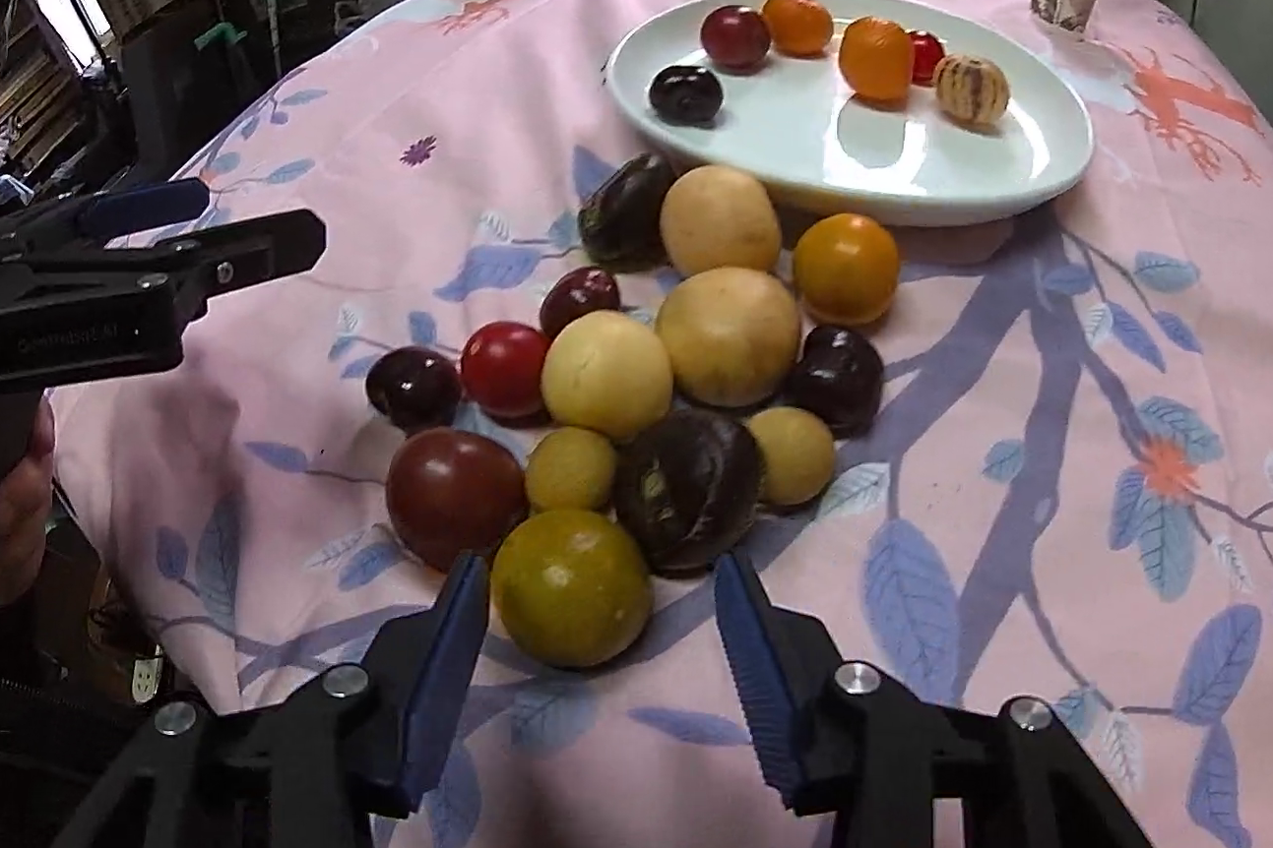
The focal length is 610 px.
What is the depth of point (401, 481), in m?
0.155
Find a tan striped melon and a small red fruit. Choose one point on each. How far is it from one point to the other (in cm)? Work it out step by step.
Tan striped melon: at (969, 86), depth ≈ 22.3 cm
Small red fruit: at (504, 357), depth ≈ 18.0 cm
Difference across the image ≈ 25.1 cm
Depth difference = 22.3 − 18.0 = 4.3 cm
Distance = √(difference across the image² + depth difference²) = √(25.1² + 4.3²) = 25.5 cm
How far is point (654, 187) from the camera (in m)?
0.209
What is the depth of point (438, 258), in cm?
25.7
